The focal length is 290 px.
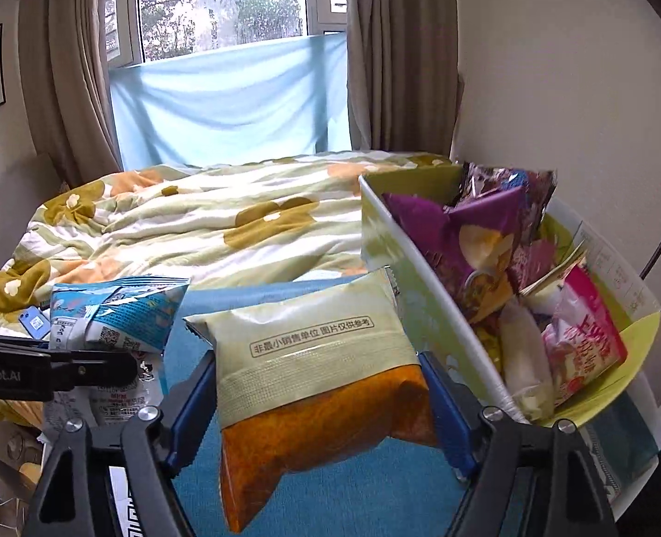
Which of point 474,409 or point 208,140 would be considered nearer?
point 474,409

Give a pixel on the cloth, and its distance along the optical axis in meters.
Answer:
(341,511), 0.158 meters

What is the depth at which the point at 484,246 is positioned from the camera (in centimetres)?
18.2

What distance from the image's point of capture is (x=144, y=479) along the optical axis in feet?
0.12

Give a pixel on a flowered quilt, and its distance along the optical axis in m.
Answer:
(225,214), 0.793 m

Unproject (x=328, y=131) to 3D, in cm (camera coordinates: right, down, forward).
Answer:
(-0.4, -71.9, 137.1)

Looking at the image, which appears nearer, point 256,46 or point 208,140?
point 256,46

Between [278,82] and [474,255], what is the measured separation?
1.34m

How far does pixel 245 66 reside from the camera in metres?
1.05

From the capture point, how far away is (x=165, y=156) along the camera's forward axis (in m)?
1.23

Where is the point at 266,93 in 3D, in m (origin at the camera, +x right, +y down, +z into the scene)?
(-0.298, -0.842, 1.156)

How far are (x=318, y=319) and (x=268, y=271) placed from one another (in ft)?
1.71

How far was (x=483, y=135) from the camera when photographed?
103.0 centimetres

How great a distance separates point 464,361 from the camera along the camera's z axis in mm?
145

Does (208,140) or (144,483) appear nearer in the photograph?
(144,483)

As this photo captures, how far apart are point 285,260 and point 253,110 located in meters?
0.98

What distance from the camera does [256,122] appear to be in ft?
4.04

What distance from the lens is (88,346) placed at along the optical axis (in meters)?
0.09

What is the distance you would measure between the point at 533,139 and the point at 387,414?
1.11 metres
